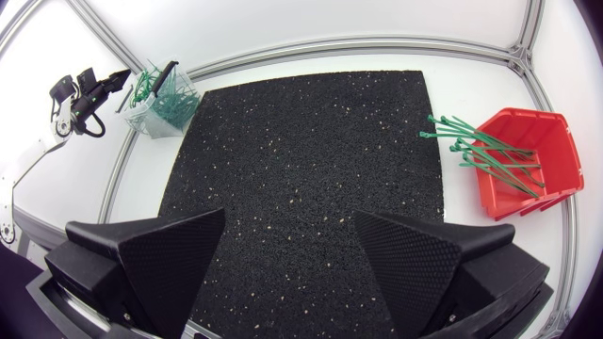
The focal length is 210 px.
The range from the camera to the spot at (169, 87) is 47.6 cm.
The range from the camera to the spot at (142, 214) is 48.8 cm.
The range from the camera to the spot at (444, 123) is 24.9 cm.
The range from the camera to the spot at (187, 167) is 48.4 cm.
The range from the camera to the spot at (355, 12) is 41.8 cm.
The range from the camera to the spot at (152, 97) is 40.7 cm.
